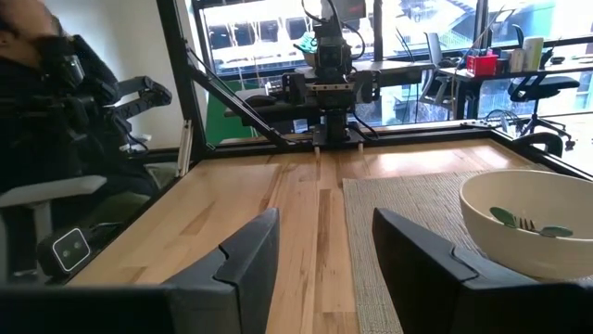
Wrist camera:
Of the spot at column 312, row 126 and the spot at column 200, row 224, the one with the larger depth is the spot at column 312, row 126.
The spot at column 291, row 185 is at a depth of 0.581 metres.
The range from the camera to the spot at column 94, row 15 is 2.588 metres.
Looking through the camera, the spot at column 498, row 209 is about 0.361 metres away.
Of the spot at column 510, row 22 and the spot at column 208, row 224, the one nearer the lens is the spot at column 208, row 224.
